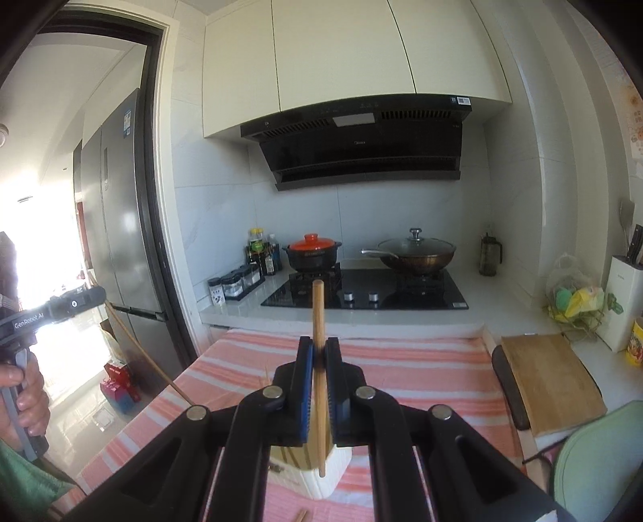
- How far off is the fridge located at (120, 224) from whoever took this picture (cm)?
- Roughly 85.9 centimetres.
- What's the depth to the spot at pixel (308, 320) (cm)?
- I'd say 77.4 centimetres.
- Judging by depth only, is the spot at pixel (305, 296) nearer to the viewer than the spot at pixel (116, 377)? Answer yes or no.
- Yes.
